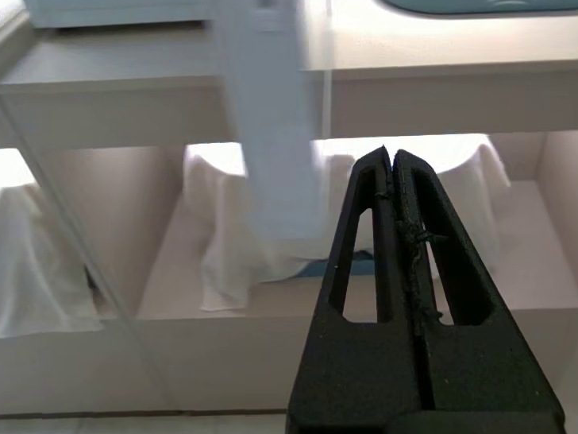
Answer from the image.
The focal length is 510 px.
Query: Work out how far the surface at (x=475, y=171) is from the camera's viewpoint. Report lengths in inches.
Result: 32.5 in.
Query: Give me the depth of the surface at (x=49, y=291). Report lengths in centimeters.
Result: 98.2 cm.
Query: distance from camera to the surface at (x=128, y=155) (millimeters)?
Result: 963 mm.
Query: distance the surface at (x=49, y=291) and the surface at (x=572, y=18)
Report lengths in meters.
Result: 0.951 m.
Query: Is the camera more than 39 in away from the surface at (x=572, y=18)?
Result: No.
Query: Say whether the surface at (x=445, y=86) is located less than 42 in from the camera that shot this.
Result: Yes.
